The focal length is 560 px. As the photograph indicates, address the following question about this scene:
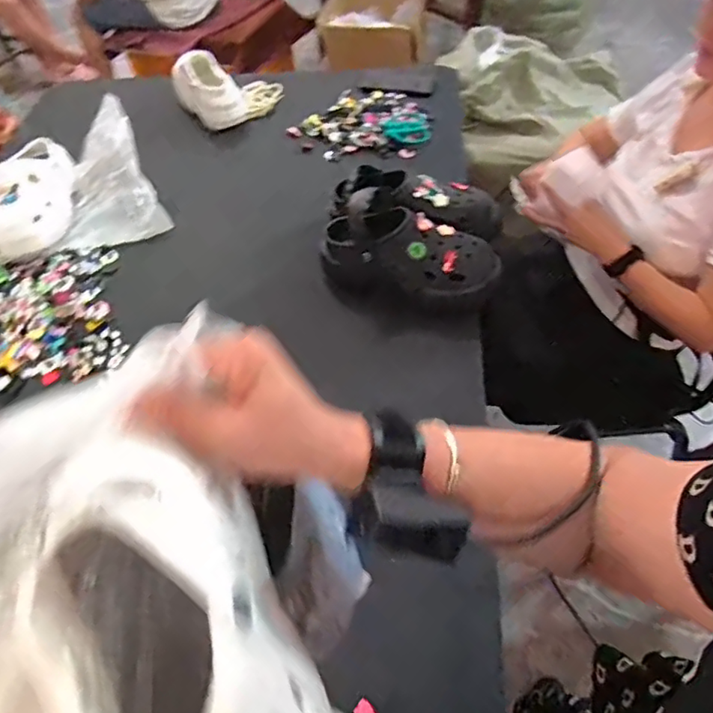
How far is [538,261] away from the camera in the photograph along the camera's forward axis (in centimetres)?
108.1

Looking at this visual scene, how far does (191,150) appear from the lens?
124.6cm

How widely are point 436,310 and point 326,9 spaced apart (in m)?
2.100

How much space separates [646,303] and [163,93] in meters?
1.069

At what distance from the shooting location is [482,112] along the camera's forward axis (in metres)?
1.497

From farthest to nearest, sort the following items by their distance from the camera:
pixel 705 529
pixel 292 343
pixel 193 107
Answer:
1. pixel 193 107
2. pixel 292 343
3. pixel 705 529

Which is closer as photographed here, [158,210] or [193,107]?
[158,210]

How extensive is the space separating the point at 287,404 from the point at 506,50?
1.514 metres

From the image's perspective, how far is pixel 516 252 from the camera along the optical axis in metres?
1.089

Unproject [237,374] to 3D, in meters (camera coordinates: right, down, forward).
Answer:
(-0.064, 0.009, 0.303)

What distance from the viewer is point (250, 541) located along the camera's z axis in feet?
1.020

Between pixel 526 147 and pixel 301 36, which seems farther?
pixel 301 36

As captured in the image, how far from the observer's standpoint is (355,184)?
904 millimetres

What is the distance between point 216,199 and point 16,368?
627mm

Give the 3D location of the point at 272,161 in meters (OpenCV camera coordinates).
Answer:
(-0.181, -0.420, 1.190)

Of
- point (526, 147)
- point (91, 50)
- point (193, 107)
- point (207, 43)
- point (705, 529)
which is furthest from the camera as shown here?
point (91, 50)

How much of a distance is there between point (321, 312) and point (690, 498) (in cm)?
65.9

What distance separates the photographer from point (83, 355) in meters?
0.826

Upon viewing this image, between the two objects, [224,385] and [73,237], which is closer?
[224,385]

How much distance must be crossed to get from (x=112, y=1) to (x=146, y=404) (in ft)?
8.746

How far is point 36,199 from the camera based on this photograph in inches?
37.45

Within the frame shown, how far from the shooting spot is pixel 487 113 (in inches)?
59.04

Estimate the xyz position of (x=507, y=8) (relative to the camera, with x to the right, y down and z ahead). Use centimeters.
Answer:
(60.7, -139.9, 220.2)
